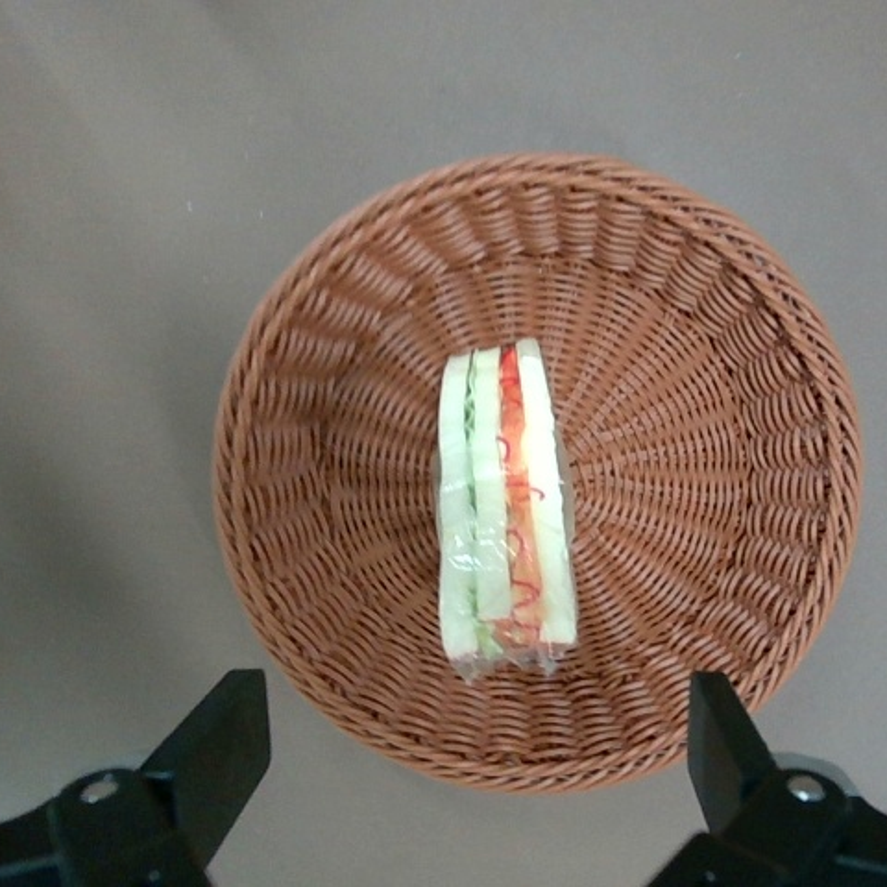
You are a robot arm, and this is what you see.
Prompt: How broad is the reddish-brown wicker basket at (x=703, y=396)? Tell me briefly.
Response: The reddish-brown wicker basket at (x=703, y=396) measures 291 millimetres across.

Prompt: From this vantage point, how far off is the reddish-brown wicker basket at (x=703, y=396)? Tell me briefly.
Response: The camera is separated from the reddish-brown wicker basket at (x=703, y=396) by 361 millimetres.

